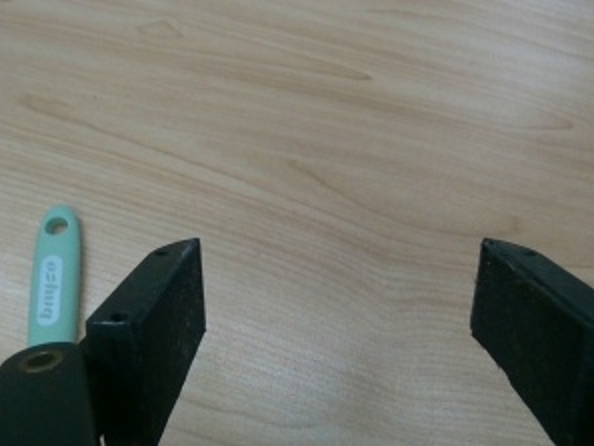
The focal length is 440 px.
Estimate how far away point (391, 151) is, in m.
0.190
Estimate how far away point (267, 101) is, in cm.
19.5
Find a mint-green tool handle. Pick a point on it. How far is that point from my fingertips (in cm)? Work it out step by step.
Where the fingertips would meet: pixel (337, 265), depth ~ 11.2 cm
Mint-green tool handle: pixel (55, 283), depth ~ 14.6 cm
Ahead = object depth - fingertip depth = 14.6 - 11.2 = 3.4 cm
Right of the fingertips ~ -9.2 cm
Down from the fingertips ~ 0.8 cm
Straight-line distance = sqrt(ahead**2 + right**2 + down**2) = sqrt(3.4**2 + (-9.2)**2 + 0.8**2) = 9.8 cm
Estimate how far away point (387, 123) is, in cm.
19.6
